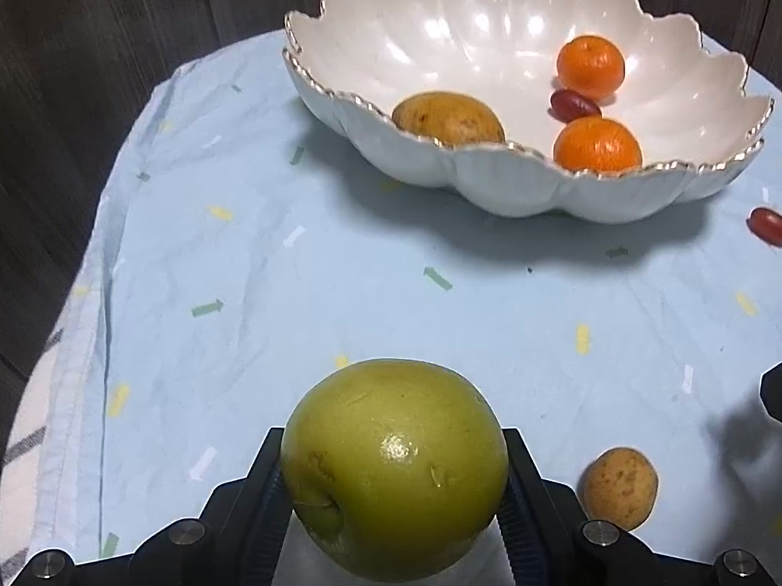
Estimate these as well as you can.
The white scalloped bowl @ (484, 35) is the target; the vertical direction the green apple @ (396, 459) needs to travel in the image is up.
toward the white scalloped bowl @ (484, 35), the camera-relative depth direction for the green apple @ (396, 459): farther
